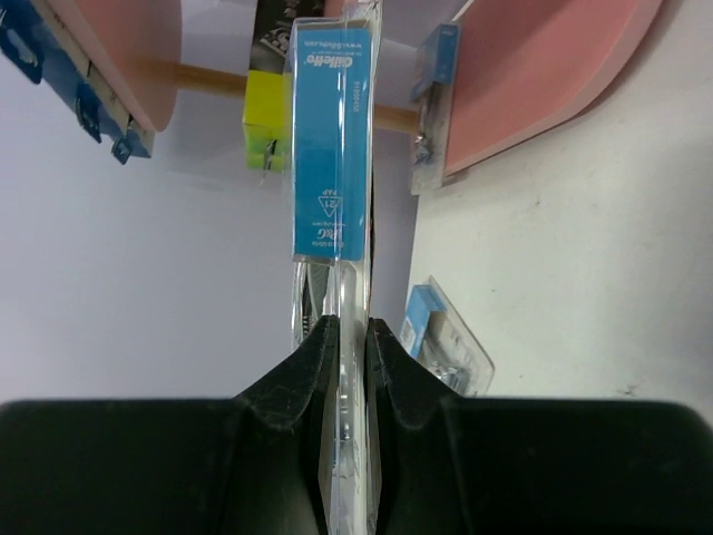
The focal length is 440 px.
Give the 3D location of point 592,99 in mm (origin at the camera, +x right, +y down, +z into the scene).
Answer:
(163, -114, 298)

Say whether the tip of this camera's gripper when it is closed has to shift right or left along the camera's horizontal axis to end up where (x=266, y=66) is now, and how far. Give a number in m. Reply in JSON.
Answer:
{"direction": "left", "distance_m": 0.066}

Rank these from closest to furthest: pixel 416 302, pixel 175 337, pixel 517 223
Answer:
pixel 517 223
pixel 416 302
pixel 175 337

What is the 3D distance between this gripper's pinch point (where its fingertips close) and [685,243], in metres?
0.203

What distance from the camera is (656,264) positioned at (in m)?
0.249

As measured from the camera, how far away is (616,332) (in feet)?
0.890

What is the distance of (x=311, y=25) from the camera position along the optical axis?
0.122 m

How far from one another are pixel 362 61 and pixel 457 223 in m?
0.407

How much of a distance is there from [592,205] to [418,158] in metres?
0.270

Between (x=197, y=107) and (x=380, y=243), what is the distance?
330 millimetres

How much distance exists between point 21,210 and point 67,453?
2.234 ft

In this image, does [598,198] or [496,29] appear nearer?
[598,198]

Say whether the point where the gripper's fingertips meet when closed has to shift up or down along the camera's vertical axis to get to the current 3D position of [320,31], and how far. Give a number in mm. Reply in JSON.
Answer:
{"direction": "up", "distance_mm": 85}

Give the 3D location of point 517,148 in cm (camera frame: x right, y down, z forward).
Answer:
(15.1, -10.9, 40.5)

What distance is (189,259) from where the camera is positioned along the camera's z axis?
0.617 metres

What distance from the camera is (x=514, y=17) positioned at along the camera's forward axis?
1.253ft

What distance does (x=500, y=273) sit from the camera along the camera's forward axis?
408mm

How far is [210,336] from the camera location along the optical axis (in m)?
0.626

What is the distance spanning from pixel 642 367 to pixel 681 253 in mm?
68

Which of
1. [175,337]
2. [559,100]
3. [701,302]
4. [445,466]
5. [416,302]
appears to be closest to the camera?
[445,466]

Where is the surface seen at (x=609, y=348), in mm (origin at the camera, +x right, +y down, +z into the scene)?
(162, 52, 275)

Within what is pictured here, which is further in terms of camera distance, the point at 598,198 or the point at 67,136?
the point at 67,136

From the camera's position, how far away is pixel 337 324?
0.437 ft

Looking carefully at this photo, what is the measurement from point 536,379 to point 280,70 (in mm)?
316

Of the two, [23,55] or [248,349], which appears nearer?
[23,55]

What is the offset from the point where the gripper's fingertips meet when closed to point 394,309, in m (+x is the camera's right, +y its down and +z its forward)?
(0.067, 0.049, 0.542)

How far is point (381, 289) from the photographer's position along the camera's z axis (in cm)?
68.7
